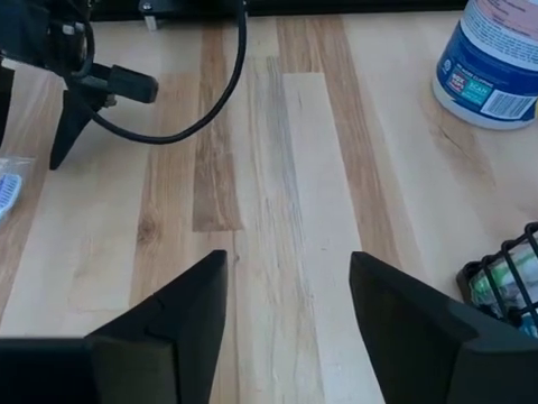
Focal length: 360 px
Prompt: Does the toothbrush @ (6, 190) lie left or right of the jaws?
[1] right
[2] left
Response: 2

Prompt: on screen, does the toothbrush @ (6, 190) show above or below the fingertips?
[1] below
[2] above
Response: 2

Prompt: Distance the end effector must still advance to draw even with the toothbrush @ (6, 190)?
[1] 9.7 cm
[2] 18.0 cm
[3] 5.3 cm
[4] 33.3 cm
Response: 2

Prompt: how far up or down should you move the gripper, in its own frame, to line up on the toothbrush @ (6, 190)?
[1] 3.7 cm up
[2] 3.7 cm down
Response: 2

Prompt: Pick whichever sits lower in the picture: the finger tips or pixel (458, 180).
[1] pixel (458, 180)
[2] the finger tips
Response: 2

